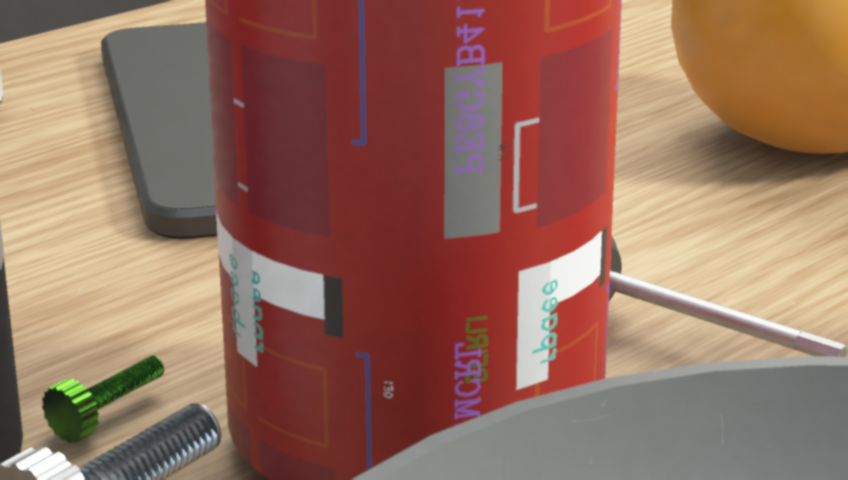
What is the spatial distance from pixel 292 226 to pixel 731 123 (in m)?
0.215

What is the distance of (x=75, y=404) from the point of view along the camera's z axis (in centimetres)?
35.2

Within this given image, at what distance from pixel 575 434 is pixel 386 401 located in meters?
0.046

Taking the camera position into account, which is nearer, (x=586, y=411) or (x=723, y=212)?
(x=586, y=411)

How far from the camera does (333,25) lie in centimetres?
28.9

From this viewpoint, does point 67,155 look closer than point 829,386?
No

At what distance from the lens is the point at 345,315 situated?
30.9 centimetres

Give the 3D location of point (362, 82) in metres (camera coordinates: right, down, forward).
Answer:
(-0.010, -0.025, 0.291)

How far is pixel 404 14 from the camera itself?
28.6cm

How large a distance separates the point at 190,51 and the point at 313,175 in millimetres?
267

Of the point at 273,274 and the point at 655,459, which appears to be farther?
the point at 273,274

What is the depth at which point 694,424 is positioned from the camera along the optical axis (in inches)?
11.32

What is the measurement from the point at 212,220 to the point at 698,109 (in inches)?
6.42

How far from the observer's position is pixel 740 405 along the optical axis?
0.948 feet

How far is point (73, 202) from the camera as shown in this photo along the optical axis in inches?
18.51

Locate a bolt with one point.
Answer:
(83, 404)

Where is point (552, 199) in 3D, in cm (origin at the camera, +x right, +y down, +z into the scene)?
(2.2, -0.7, 30.8)

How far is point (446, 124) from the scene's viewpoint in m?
0.294
